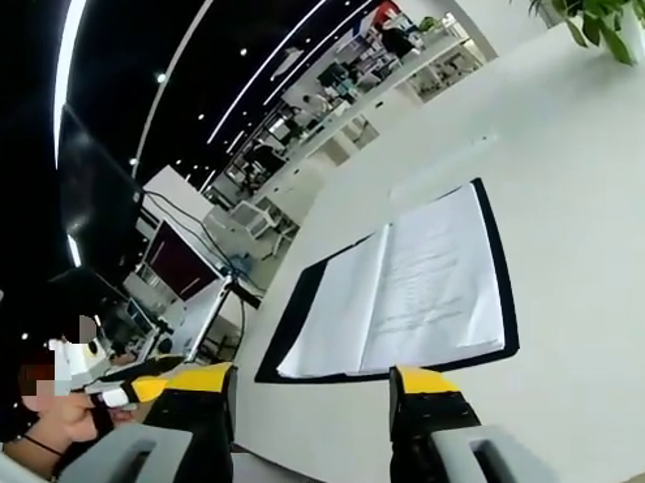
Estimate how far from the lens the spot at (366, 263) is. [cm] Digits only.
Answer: 49.2
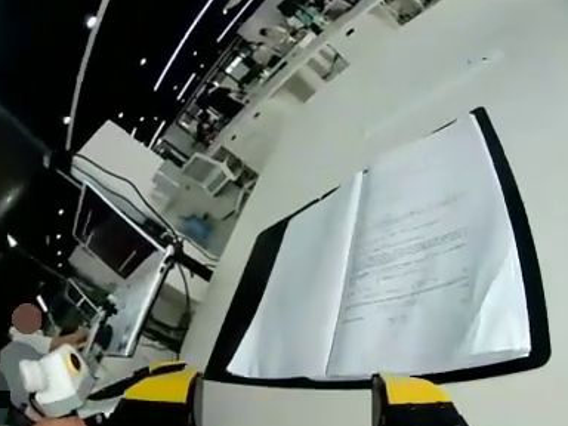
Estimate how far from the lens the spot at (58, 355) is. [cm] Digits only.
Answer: 25.1
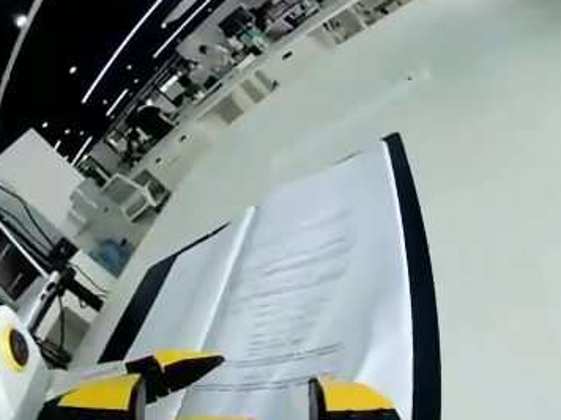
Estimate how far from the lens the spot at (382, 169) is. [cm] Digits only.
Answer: 30.8
